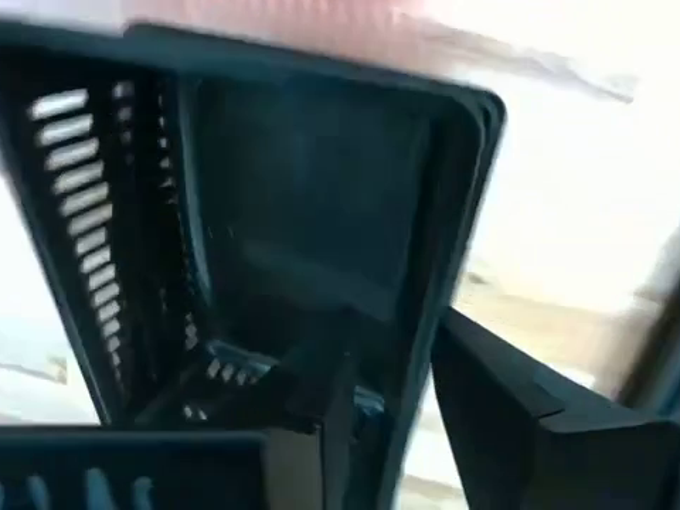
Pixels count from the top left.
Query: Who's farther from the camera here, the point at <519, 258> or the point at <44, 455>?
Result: The point at <519, 258>.
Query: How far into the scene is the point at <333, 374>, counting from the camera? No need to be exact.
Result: 0.07 m.
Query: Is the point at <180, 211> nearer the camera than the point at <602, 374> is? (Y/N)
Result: Y.
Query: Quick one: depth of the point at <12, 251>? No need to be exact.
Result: 0.25 m.
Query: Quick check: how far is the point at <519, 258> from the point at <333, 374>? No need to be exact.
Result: 0.16 m.
